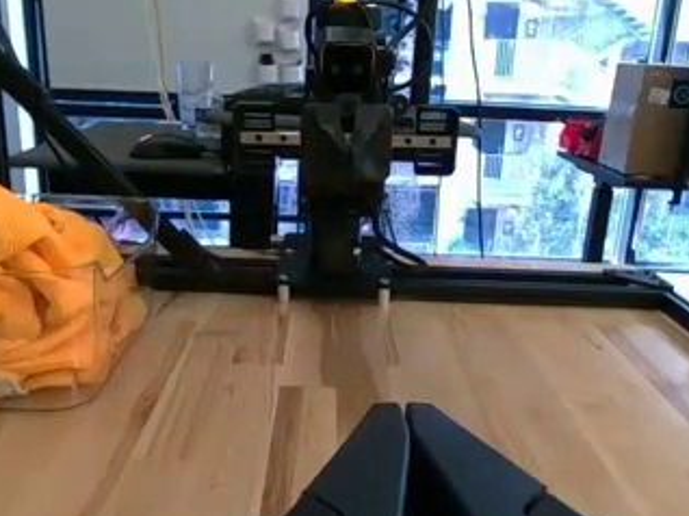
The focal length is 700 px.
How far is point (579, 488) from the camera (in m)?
0.440
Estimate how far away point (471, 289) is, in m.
0.785
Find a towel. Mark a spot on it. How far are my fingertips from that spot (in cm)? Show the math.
Where the fingertips would meet: pixel (411, 432), depth: about 10.9 cm
Towel: pixel (20, 321), depth: about 47.3 cm
Ahead = object depth - fingertip depth = 47.3 - 10.9 = 36.4 cm
Right of the fingertips: about -22.9 cm
Down from the fingertips: about -1.2 cm
Total distance = sqrt(ahead^2 + right^2 + down^2) = sqrt(36.4^2 + (-22.9)^2 + (-1.2)^2) = 43.0 cm
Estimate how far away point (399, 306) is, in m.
0.752
